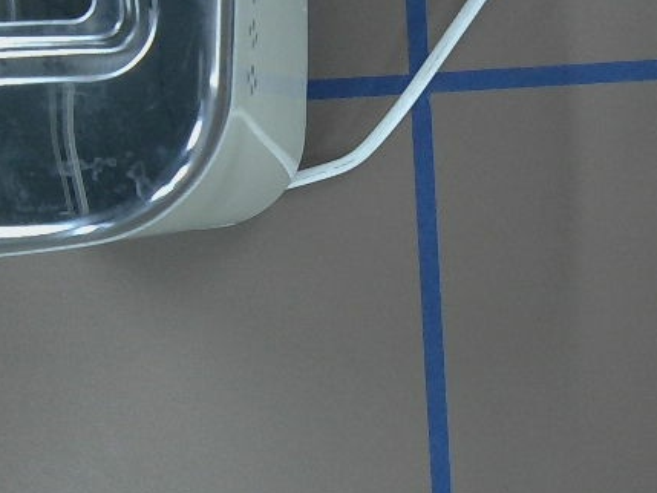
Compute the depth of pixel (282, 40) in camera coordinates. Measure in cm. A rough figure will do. I'd say 27 centimetres.
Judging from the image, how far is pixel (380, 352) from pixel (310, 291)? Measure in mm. Around 47 millimetres, point to point.
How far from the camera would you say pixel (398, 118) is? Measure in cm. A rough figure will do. About 35 centimetres from the camera.
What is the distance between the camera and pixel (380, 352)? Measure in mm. Estimated at 359 millimetres.
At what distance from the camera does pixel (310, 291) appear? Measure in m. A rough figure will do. Around 0.36 metres.
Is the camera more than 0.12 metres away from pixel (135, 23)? yep
